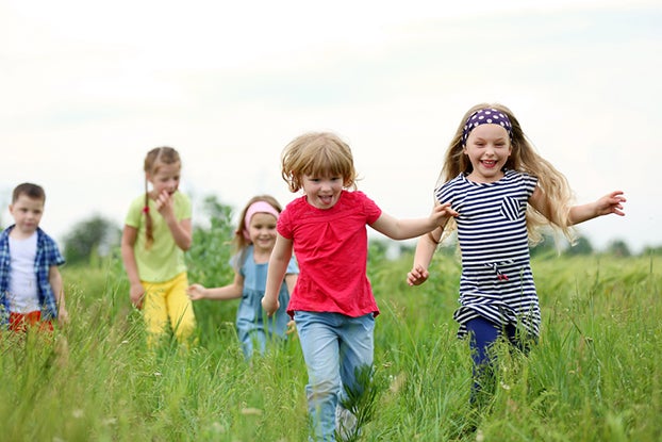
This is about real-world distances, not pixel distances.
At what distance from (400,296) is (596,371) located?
158 inches

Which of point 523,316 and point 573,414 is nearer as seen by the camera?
point 573,414

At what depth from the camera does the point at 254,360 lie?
514 cm

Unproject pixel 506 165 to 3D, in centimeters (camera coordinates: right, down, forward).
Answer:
(98, -31, 502)

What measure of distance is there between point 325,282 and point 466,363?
2.87 ft

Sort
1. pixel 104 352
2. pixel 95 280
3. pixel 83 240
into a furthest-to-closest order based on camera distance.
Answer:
1. pixel 83 240
2. pixel 95 280
3. pixel 104 352

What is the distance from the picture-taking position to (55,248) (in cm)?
682

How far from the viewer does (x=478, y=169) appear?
4.81 metres

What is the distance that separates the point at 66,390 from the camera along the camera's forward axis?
360cm

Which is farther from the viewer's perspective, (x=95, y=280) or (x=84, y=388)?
(x=95, y=280)

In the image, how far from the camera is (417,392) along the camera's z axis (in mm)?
4422

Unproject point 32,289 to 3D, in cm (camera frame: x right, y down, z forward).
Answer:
(-223, 51, 668)

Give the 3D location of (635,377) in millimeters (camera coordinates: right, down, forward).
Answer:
(1370, 703, 4023)

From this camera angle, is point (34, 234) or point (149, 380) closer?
point (149, 380)

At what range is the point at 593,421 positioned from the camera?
3727 mm

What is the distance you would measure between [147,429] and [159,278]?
3.61 metres

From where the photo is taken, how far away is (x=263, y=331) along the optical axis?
6.67 metres

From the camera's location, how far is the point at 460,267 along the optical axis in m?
7.55

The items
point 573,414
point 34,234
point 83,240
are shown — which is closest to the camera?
point 573,414

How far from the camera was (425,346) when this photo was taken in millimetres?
5234

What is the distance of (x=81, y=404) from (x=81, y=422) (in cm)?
30

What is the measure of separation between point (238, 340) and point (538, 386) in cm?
255

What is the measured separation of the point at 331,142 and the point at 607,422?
76.7 inches
